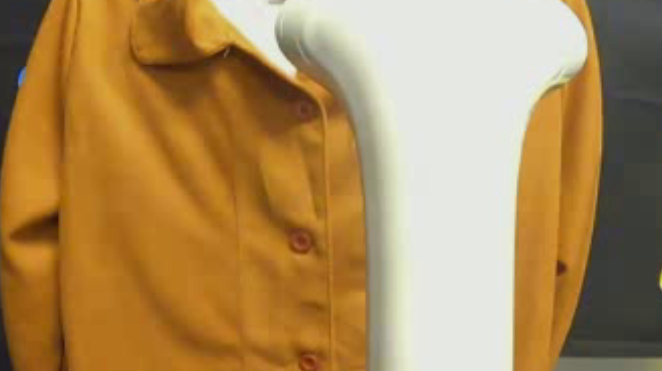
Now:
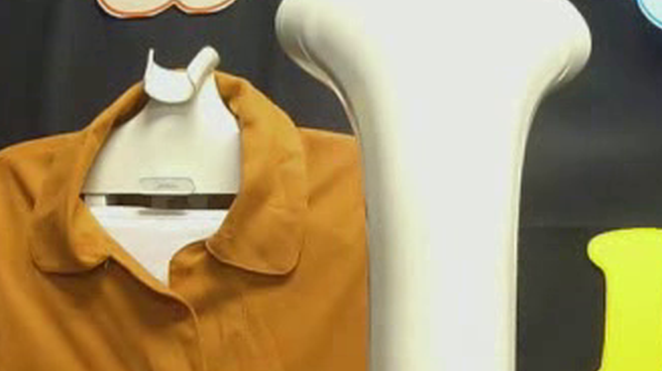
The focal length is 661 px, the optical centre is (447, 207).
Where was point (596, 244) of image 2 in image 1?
out of view
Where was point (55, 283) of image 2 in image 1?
[155, 78]
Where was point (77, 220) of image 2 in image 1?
[196, 4]
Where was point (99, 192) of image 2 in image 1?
out of view
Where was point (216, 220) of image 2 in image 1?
hidden
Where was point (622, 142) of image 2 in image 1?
out of view
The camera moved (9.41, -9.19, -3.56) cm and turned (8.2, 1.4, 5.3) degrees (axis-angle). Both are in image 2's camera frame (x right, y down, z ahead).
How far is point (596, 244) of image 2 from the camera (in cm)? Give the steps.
Same point in image 1: out of view, so can't triangulate
Estimated depth ≈ 94.1 cm
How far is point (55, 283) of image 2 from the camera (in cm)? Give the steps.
Same point in image 1: (155, 78)
Lens distortion: too large to triangulate
Estimated depth ≈ 45.5 cm
